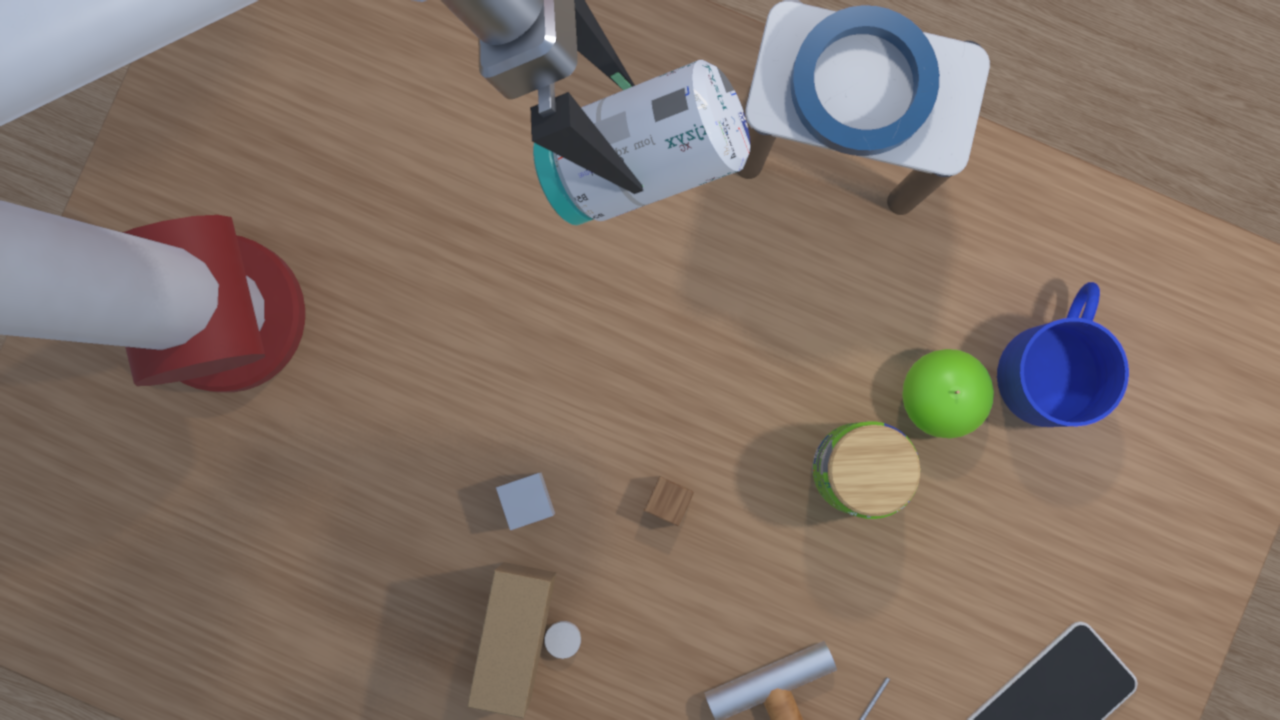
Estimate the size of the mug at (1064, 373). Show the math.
Actual span ≈ 10.3 cm
Endpoints: (1013, 412), (1114, 336)
Apparent span = √((1114 - 1013)² + (412 - 336)²) = 126 px
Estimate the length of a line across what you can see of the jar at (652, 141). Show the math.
Actual span ≈ 14.0 cm
Endpoints: (541, 186), (741, 106)
Apparent span = √((741 - 541)² + (186 - 106)²) = 215 px
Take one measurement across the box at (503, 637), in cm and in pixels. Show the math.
Actual span ≈ 4.8 cm
Endpoints: (482, 633), (541, 645)
Apparent span = √((541 - 482)² + (645 - 633)²) = 60 px
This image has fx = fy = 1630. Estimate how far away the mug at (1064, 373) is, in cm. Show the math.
Distance = focal length × actual span / apparent span = 1630 × 10.3 / 126 = 133.2 cm
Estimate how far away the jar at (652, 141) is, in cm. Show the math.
Distance = focal length × actual span / apparent span = 1630 × 14.0 / 215 = 106.1 cm
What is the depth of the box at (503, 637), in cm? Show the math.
Distance = focal length × actual span / apparent span = 1630 × 4.8 / 60 = 130.4 cm
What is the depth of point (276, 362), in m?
1.362
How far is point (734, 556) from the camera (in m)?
1.387
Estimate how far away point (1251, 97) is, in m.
2.185
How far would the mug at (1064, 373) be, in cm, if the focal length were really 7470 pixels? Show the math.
Distance = focal length × actual span / apparent span = 7470 × 10.3 / 126 = 610.6 cm
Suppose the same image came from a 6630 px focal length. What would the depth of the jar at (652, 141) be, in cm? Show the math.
Distance = focal length × actual span / apparent span = 6630 × 14.0 / 215 = 431.7 cm
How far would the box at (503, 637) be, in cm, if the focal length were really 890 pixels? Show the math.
Distance = focal length × actual span / apparent span = 890 × 4.8 / 60 = 71.2 cm
